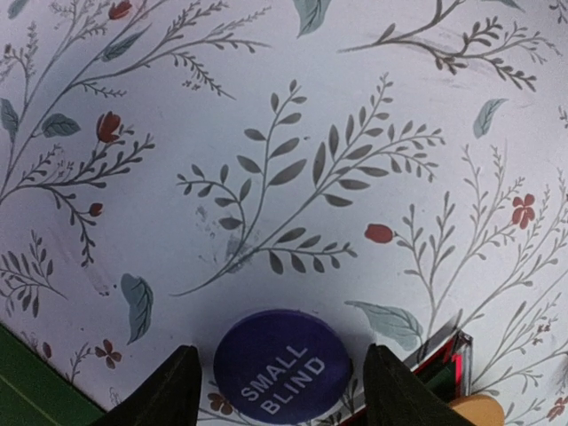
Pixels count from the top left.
**I'm wondering how far pixel (342, 414) is from pixel (480, 120).
[A] 0.036 metres
[B] 0.066 metres
[C] 0.121 metres
[D] 0.020 metres**
[C]

**Pixel (528, 117) to pixel (343, 399), how far?
[A] 0.132 metres
[B] 0.434 metres
[C] 0.239 metres**
[A]

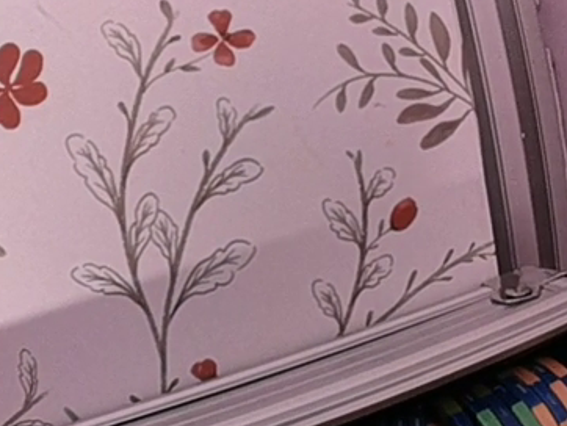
**I'm wondering how far pixel (246, 243) is from pixel (370, 241).
[A] 0.017 metres
[B] 0.007 metres
[C] 0.028 metres
[D] 0.011 metres**
[C]

**Pixel (132, 409) to pixel (292, 213), how far?
[A] 0.055 metres
[B] 0.102 metres
[C] 0.016 metres
[D] 0.030 metres**
[A]

